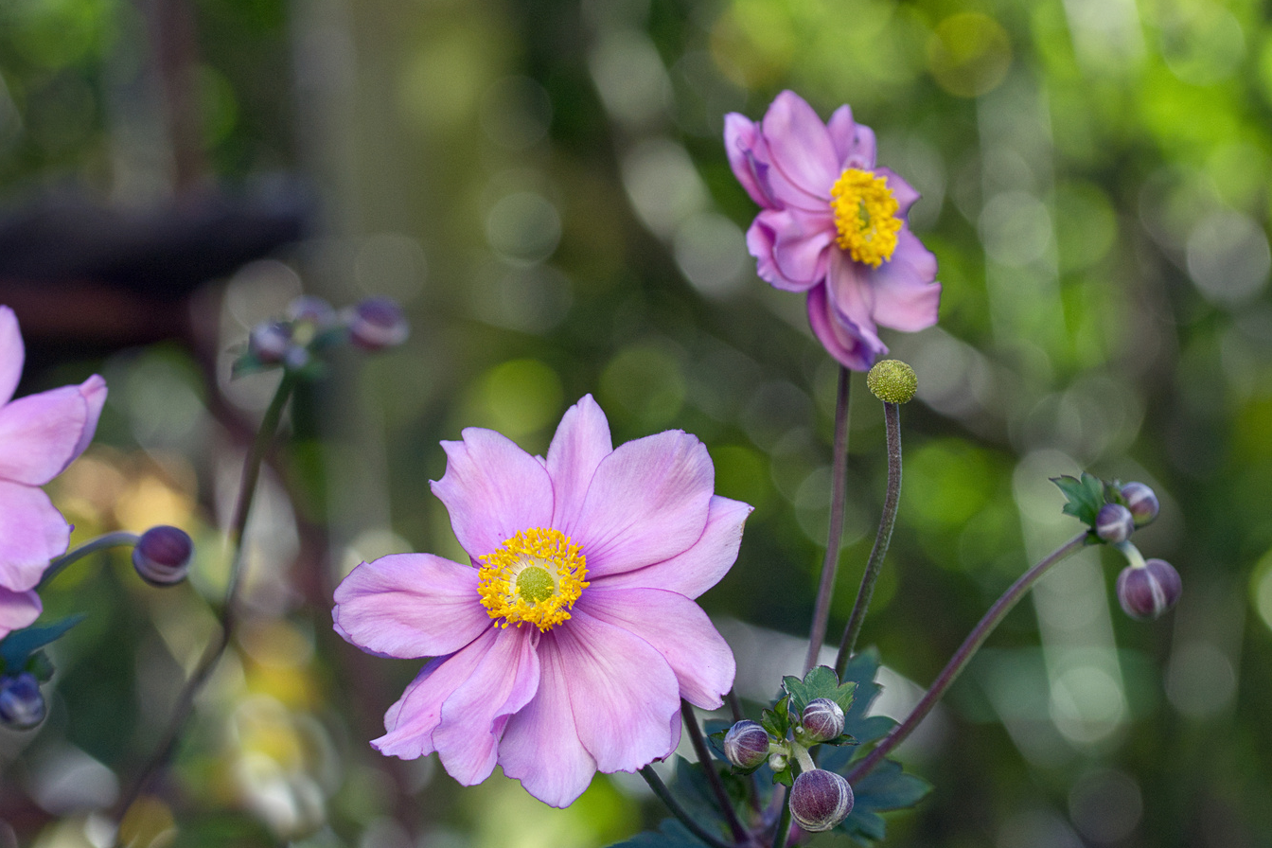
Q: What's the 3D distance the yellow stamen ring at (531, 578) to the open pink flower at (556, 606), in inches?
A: 0.2 inches
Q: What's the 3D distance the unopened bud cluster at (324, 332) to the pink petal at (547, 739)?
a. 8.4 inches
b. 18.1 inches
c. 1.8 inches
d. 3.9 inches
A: d
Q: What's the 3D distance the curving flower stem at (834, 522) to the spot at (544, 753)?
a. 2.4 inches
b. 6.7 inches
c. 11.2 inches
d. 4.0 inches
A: a
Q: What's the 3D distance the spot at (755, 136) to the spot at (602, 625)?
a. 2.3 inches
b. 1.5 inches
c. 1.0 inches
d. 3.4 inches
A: d
